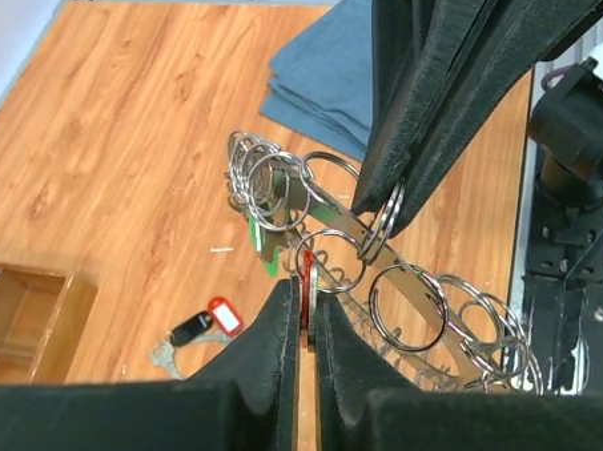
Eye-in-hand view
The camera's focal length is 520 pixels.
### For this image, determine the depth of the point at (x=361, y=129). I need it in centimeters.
58.1 cm.

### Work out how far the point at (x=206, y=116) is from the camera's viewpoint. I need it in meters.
0.660 m.

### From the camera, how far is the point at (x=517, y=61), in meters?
0.109 m.

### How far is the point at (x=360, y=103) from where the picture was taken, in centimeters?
59.7 cm.

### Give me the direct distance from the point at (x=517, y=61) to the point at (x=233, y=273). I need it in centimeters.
46.2 cm.

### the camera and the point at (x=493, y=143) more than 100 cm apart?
No.

